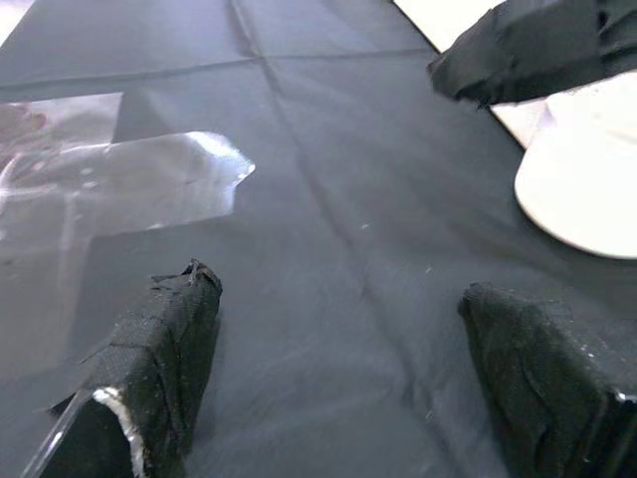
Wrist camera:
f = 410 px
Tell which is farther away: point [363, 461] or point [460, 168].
point [460, 168]

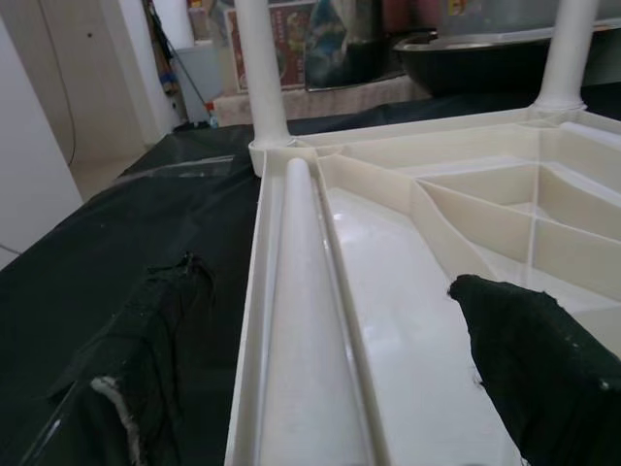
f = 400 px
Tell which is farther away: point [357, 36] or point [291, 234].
point [357, 36]

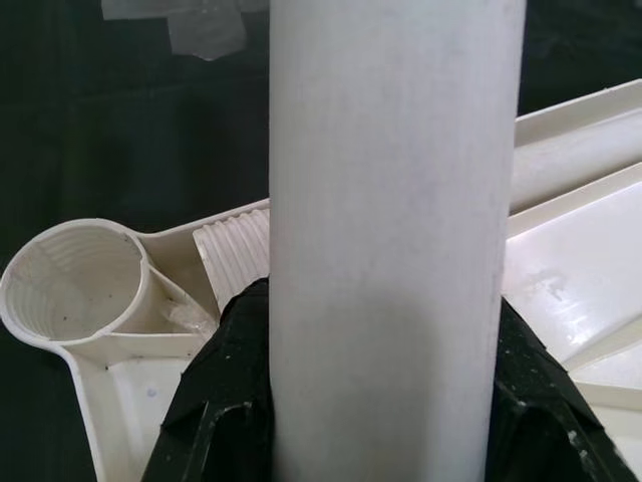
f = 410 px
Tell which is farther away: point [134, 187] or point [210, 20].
point [210, 20]

